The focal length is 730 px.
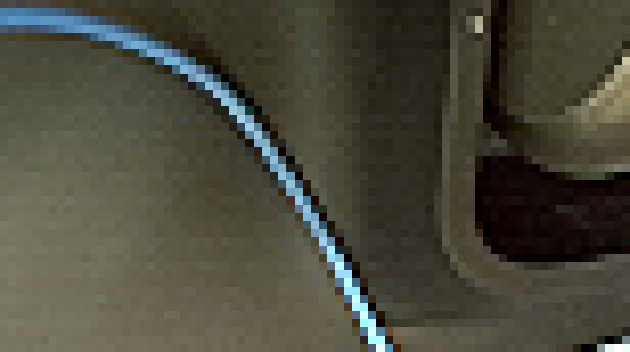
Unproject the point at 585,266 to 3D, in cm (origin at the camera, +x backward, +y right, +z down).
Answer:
(-21.3, 8.1, 2.8)

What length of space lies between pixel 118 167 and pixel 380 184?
0.217ft

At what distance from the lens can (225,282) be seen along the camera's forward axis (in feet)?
0.674

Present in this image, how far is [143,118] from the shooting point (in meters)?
0.185

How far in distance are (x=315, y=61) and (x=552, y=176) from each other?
111 mm

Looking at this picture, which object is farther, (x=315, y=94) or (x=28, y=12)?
(x=315, y=94)

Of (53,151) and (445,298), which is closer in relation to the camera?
(53,151)

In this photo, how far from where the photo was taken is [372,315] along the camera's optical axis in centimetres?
21.3

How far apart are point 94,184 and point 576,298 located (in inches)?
6.40

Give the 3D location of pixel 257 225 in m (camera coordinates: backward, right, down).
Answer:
(-0.203, -0.015, 0.013)

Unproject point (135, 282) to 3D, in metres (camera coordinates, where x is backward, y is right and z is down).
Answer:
(-0.197, -0.044, 0.027)

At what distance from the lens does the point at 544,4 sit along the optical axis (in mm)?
157

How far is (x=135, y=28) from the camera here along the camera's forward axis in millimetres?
179

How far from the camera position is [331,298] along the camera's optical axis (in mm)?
218

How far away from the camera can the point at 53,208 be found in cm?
18.5

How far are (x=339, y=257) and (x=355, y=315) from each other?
1.9 cm

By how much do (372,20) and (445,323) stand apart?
4.05 inches

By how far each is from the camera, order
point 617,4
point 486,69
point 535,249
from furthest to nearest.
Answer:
point 535,249
point 486,69
point 617,4

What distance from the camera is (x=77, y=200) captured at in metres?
0.186

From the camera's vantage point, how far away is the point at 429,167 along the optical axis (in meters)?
0.193

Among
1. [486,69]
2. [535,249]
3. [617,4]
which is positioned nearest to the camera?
[617,4]
